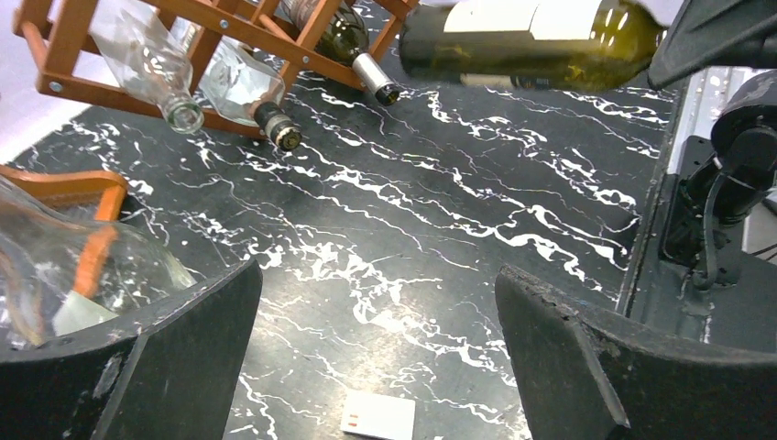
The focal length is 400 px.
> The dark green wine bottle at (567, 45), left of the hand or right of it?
Right.
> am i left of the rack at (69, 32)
No.
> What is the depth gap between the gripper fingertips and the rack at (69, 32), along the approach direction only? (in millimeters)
Approx. 239 mm.
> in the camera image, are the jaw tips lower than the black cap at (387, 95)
Yes.
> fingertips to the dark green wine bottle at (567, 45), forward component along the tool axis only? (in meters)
Approx. 0.215 m.
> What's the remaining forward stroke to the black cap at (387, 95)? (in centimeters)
Approx. 35.3 cm.
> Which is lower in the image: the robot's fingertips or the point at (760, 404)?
The point at (760, 404).
